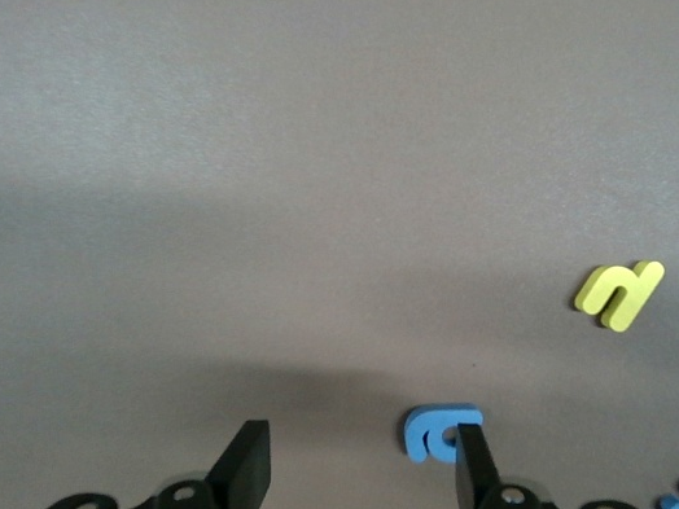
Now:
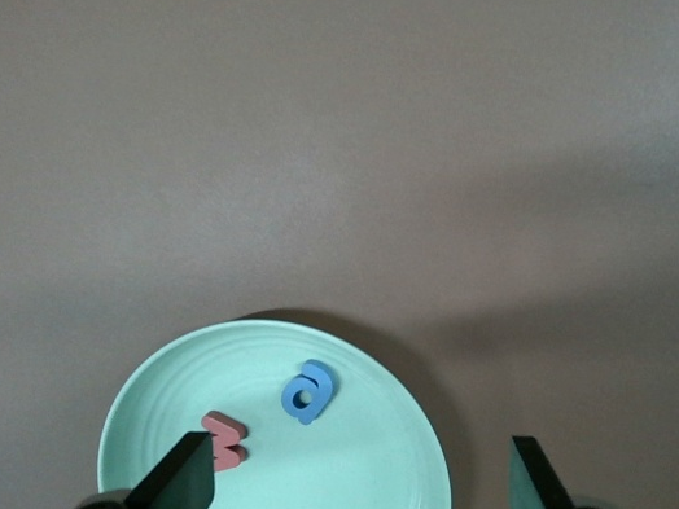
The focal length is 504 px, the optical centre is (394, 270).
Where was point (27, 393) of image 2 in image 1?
out of view
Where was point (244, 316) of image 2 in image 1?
out of view
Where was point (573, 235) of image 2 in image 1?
[33, 15]
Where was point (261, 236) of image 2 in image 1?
out of view
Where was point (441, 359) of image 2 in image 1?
out of view
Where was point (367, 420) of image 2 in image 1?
out of view
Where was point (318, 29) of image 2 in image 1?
out of view
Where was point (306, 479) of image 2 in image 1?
out of view
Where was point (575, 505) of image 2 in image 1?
on the gripper
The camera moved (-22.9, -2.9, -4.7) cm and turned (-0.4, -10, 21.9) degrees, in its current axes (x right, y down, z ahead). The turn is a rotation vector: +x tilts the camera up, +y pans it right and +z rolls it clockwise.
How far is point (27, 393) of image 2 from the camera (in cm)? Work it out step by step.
In image 1: out of view, so can't triangulate
Estimated depth: about 31.0 cm
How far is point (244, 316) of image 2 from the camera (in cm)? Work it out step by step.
In image 1: out of view, so can't triangulate
Estimated depth: about 29.0 cm
